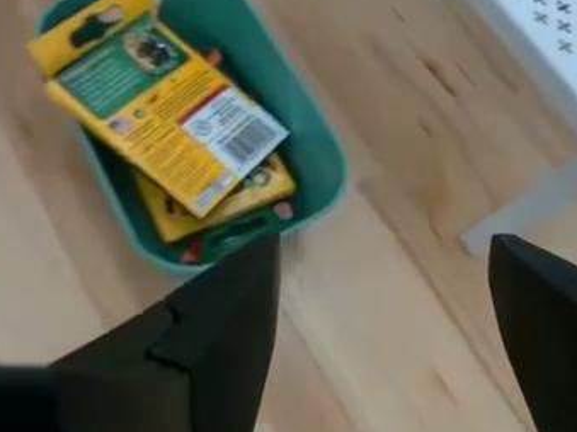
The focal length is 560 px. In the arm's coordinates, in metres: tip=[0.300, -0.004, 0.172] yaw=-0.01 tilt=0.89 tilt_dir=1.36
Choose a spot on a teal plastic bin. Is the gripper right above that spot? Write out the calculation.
Teal plastic bin: at (206, 12)
Going straight down, the gripper lands at: (266, 381)
Gap right in the picture ≈ -0.051 m
Gap up in the picture ≈ 0.188 m
Picture right, in the arm's axes = (cos(yaw), sin(yaw)) = (cos(-0.01), sin(-0.01)) = (1.000, -0.010)
Picture up, in the arm's axes = (-sin(yaw), cos(yaw)) = (0.010, 1.000)
Move = gap right × picture right + gap up × picture up = -0.051 × (1.000, -0.010) + 0.188 × (0.010, 1.000) = (-0.049, 0.189) m
Goal = tip + move = (0.300, -0.004) + (-0.049, 0.189) = (0.251, 0.185) m
Length of the move = √((-0.049)² + 0.189²) = 0.195 m
Lined up (within 0.02 m)? 0.195 ≥ 0.02, so no
